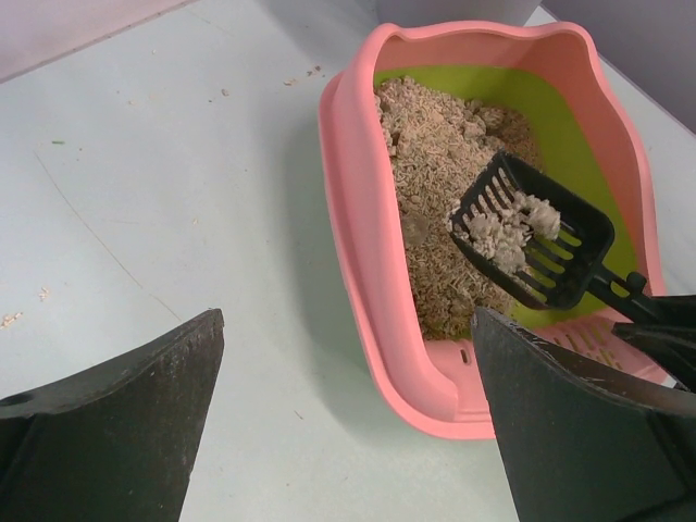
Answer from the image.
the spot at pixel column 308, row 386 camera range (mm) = 385
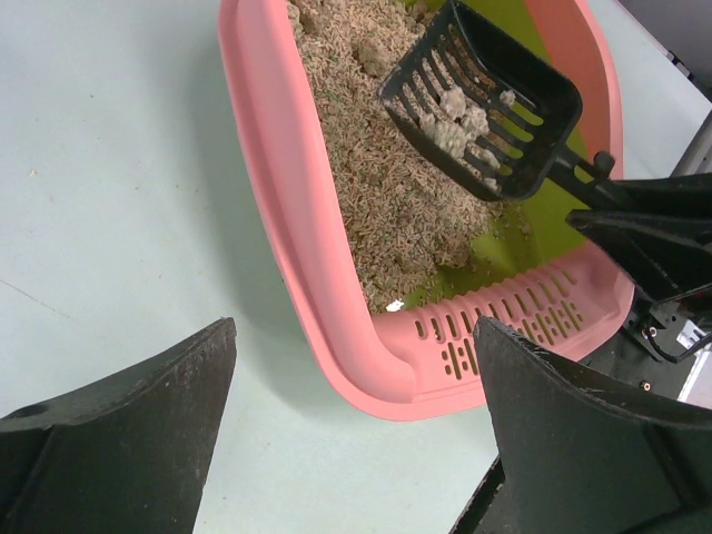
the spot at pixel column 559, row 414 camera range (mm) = 85
